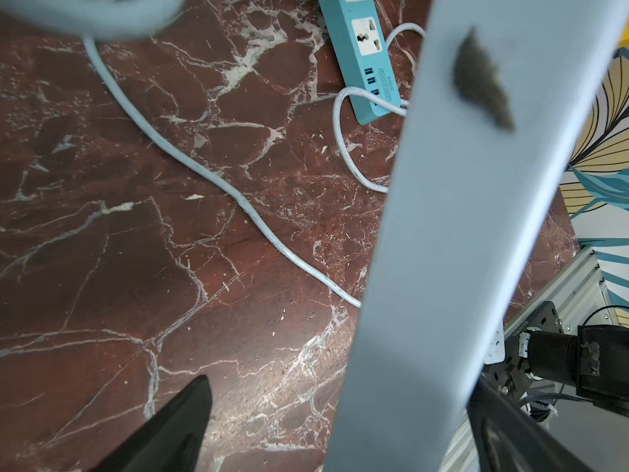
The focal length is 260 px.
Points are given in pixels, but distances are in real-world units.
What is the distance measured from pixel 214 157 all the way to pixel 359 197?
6.28 inches

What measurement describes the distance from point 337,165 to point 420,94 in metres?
0.264

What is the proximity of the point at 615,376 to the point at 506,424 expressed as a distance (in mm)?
347

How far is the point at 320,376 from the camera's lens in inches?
10.54

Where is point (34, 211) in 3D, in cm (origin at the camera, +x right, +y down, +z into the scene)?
(-19.8, -1.6, 20.7)

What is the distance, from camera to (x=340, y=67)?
30.9 centimetres

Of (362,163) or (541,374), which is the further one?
(541,374)

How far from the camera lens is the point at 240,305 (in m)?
0.249

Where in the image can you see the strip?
(450, 245)

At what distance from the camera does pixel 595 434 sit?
1.410 feet

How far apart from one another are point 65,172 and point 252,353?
198 millimetres

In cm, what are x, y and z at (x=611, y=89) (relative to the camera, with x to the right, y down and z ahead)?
(52.8, -24.4, 42.2)

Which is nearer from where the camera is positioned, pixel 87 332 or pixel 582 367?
pixel 87 332

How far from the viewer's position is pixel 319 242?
0.286 metres

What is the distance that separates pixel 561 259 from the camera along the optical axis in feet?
1.533

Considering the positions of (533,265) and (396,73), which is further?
(533,265)

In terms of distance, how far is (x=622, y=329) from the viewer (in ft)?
0.884

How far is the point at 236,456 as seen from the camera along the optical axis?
0.764 feet
